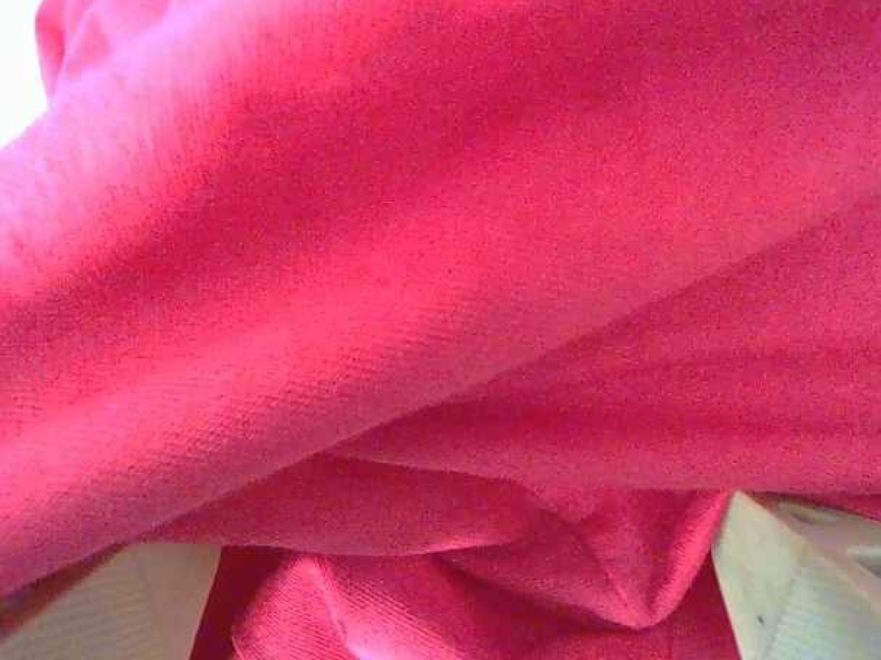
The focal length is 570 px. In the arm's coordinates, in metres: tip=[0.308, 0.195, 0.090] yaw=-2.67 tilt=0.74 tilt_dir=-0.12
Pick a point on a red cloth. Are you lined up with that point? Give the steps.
Red cloth: at (430, 441)
Going straight down, the gripper lands at: (465, 514)
Gap right in the picture: about 0.008 m, ignoring height (the point only appears left of the landing spot because of the viewpoint)
Gap up in the picture: about 0.018 m
Picture right, in the arm's axes = (cos(yaw), sin(yaw)) = (cos(-2.67), sin(-2.67)) = (-0.891, -0.454)
Picture up, in the arm's axes = (-sin(yaw), cos(yaw)) = (0.454, -0.891)
Move = gap right * picture right + gap up * picture up = 0.008 * (-0.891, -0.454) + 0.018 * (0.454, -0.891) = (0.001, -0.020) m
Goal = tip + move = (0.308, 0.195) + (0.001, -0.020) = (0.309, 0.175) m
Length of the move = sqrt(0.001^2 + (-0.020)^2) = 0.02002 m
Lined up (within 0.02 m)? 0.02002 >= 0.02, so no
